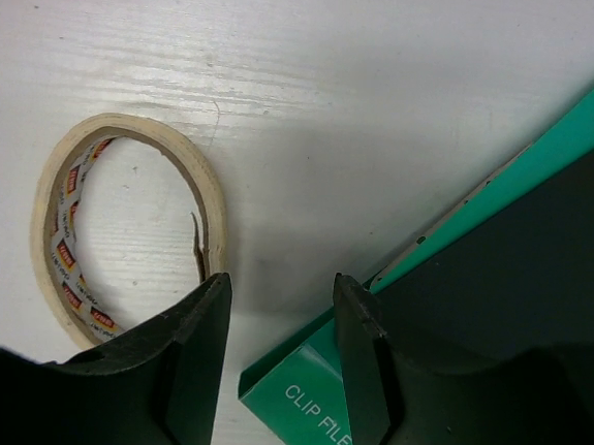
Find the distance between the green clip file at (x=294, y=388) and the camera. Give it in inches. 6.7 inches
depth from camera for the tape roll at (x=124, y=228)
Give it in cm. 16.9 centimetres
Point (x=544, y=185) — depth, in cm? 16.8 centimetres
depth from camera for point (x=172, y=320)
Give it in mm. 96 millimetres
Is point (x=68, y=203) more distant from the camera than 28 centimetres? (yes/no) no
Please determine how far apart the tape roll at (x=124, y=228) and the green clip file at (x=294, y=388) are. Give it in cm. 9.8 centimetres
